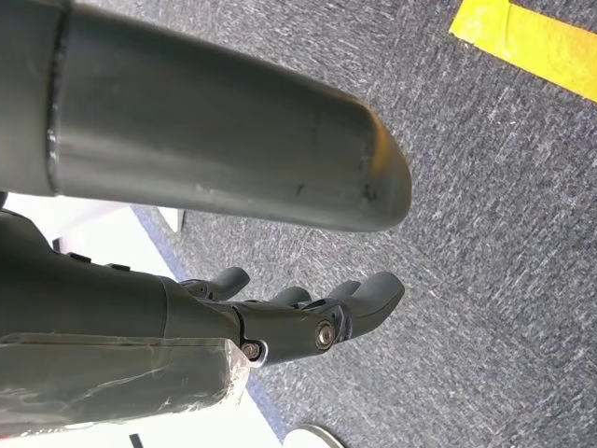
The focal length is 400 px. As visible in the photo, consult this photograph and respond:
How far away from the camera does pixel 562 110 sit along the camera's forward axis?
0.477 meters

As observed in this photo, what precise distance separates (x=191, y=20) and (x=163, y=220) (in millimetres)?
669

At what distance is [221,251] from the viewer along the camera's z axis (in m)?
1.158

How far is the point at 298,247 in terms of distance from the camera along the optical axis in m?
0.899

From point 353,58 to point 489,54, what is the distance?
22.5cm

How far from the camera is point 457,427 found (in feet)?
2.249

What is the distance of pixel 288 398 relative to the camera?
3.501ft

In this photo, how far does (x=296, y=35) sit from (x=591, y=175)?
53.9 centimetres

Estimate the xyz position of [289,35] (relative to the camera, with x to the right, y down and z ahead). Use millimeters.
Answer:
(-18, -362, 772)

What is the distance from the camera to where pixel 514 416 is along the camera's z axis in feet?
1.989

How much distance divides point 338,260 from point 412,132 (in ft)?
0.991

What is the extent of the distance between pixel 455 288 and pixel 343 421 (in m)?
0.473

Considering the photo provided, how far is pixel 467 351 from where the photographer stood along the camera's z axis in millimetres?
640

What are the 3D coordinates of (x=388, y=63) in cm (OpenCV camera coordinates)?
(13.9, -25.0, 63.0)

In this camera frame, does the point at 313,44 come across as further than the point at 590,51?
Yes

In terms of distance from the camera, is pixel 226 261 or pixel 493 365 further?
pixel 226 261

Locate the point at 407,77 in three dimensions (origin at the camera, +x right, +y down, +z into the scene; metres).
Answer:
(0.163, -0.221, 0.612)

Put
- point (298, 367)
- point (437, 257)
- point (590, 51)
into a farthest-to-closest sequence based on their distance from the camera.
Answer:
1. point (298, 367)
2. point (437, 257)
3. point (590, 51)

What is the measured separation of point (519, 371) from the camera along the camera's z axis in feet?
1.918

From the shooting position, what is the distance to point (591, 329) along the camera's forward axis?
505mm

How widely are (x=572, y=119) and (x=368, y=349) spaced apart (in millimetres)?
528

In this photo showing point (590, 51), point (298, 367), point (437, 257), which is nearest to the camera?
point (590, 51)

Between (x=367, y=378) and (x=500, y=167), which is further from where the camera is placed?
(x=367, y=378)
